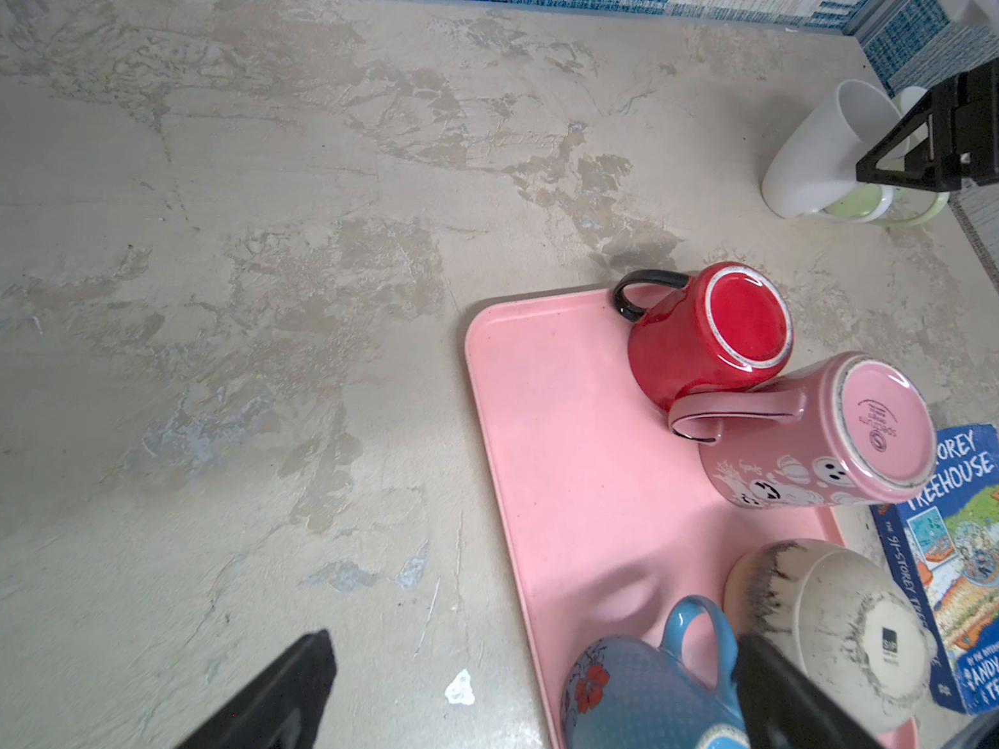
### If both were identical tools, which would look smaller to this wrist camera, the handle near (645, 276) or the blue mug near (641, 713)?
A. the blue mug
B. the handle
B

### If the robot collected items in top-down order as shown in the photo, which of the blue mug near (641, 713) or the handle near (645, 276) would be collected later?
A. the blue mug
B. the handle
A

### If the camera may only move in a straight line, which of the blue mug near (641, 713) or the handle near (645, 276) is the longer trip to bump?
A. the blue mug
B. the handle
B

